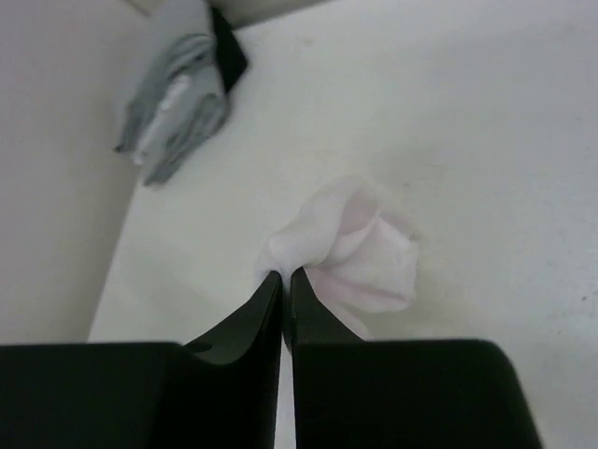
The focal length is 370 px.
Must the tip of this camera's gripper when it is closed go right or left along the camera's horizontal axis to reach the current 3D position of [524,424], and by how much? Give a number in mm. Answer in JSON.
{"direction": "right", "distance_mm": 23}

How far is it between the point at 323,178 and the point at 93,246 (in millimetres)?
467

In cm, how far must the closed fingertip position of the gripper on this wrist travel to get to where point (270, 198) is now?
25.4

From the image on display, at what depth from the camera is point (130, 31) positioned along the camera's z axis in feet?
1.998

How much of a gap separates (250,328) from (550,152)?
0.241m

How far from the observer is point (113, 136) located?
0.616m

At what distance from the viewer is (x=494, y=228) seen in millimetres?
246

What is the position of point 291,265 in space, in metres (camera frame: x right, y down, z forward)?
(-0.003, 0.015, 0.147)

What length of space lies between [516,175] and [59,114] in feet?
2.017

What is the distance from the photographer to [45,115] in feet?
1.774

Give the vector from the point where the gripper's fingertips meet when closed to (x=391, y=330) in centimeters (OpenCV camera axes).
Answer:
(7.3, 5.7, 12.4)

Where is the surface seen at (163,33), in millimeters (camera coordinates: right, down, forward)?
(-194, -276, 516)

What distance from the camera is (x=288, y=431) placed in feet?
0.218

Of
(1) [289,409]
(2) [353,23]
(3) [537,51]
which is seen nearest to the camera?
(1) [289,409]

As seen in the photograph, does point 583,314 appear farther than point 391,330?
No

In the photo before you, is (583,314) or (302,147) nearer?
(583,314)

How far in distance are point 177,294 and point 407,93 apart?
35.1cm

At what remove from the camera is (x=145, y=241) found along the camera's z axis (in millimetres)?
553

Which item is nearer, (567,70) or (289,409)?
(289,409)

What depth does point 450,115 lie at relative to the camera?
28.8 cm

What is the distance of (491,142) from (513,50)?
7.4cm

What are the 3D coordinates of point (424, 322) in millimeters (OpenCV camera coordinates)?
(88, 67, 260)

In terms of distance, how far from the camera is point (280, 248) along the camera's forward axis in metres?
0.149

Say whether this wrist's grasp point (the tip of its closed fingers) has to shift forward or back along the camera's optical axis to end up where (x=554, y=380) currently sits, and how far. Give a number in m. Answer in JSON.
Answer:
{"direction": "forward", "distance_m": 0.057}

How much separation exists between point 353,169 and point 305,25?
0.722ft

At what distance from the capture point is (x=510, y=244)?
23.8cm

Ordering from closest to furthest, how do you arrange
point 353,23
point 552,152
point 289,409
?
point 289,409, point 552,152, point 353,23
